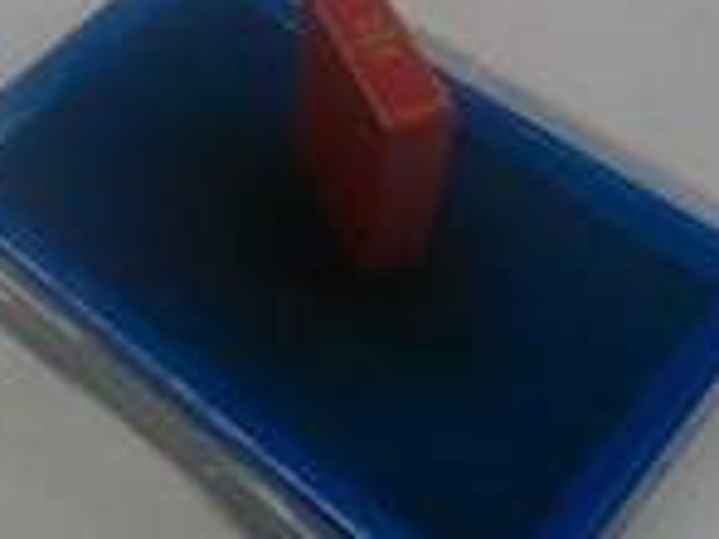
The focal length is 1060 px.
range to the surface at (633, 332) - 18 cm
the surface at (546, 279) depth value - 18 cm
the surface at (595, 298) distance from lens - 18 cm
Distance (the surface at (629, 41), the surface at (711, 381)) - 9 cm
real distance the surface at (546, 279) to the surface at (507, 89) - 6 cm
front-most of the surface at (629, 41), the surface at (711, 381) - the surface at (711, 381)
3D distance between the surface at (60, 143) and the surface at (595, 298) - 10 cm
